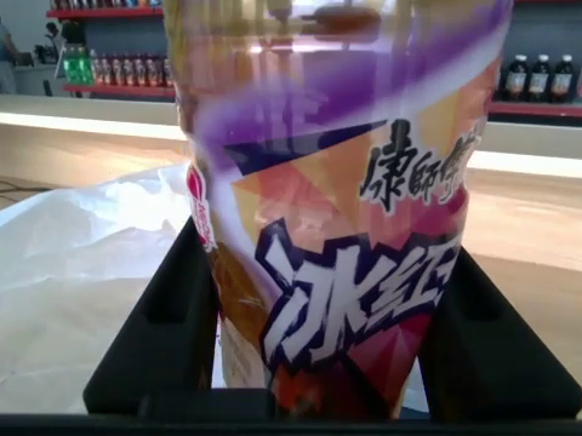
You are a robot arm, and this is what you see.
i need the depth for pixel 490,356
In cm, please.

7.3 cm

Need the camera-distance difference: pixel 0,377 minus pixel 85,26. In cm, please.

-187.8 cm

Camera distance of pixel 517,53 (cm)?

168.2 cm

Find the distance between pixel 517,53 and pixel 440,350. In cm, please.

198.3 cm

